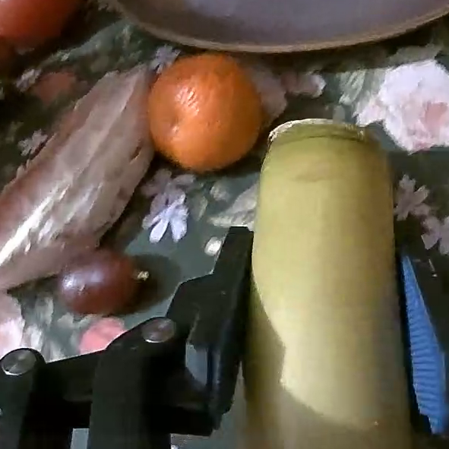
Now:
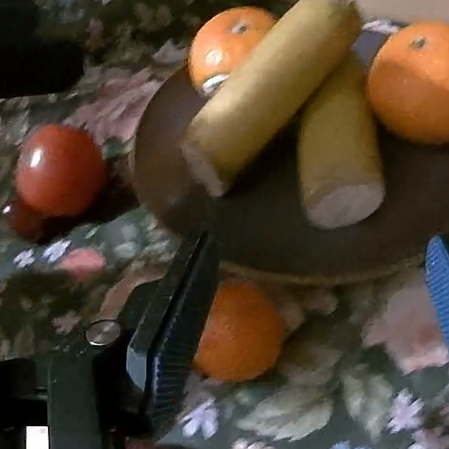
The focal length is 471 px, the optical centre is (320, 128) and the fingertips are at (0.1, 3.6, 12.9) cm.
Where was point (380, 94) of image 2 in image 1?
out of view
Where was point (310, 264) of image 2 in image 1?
[289, 37]
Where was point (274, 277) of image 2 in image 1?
[251, 49]
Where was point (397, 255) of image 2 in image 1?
[389, 25]
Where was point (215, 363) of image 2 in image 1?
[184, 152]
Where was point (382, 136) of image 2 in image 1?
out of view
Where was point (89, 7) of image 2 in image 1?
out of view
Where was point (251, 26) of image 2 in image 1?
out of view
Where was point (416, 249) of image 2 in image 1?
[410, 19]
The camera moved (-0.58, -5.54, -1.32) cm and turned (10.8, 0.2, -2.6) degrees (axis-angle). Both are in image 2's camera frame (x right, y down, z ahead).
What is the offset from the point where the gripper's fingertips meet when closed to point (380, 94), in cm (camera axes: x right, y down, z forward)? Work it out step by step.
In image 1: out of view, so can't triangulate
Depth by eye: about 23.1 cm
Right of the camera = (x - centre x) * depth / focal length = (380 - 320) * 23.1 / 471 = 2.9 cm
Down from the camera = (y - centre y) * depth / focal length = (94 - 128) * 23.1 / 471 = -1.7 cm
Offset = (right, down, depth) - fingertips = (2.9, -1.7, 23.1) - (0.1, 3.6, 12.9) = (2.8, -5.3, 10.2) cm
Is that point where the fingertips would close? no
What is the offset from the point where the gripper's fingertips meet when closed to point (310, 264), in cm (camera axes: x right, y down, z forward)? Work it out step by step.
In image 1: (289, 37)
Lens distortion: small
Without the rotation = (289, 37) rotated by (-10.8, -0.2, 2.6) degrees = (290, 126)
Disparity in y = 126 - 264 = -138 px
Pixels from centre = 126 - 128 = -2 px
Depth = (focal length * move down - pixels from centre * move ahead) / disparity = (471 * (-5.54) - (-2) * (-1.32)) / (-138) = (-2609.34 - 2.64) / (-138) = -2611.98 / (-138) = 18.9 cm
Right of the camera = (x - centre x) * depth / focal length = (310 - 320) * 18.9 / 471 = -0.4 cm
Down from the camera = (y - centre y) * depth / focal length = (264 - 128) * 18.9 / 471 = 5.5 cm
Offset = (right, down, depth) - fingertips = (-0.4, 5.5, 18.9) - (0.1, 3.6, 12.9) = (-0.5, 1.9, 6.0) cm
Is that point where the fingertips would close? no
